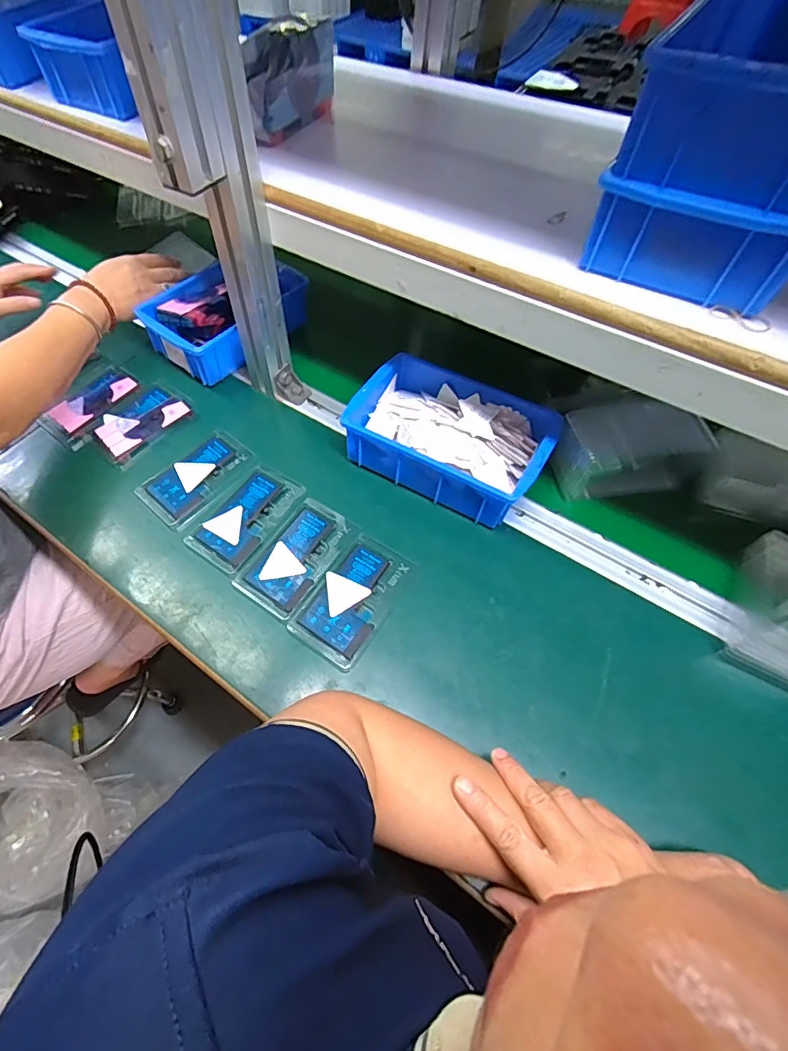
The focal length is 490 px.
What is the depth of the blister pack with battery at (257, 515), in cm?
53.1
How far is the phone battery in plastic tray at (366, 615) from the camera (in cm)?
47.6
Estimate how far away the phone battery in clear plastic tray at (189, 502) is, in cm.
56.4
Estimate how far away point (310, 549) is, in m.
0.502
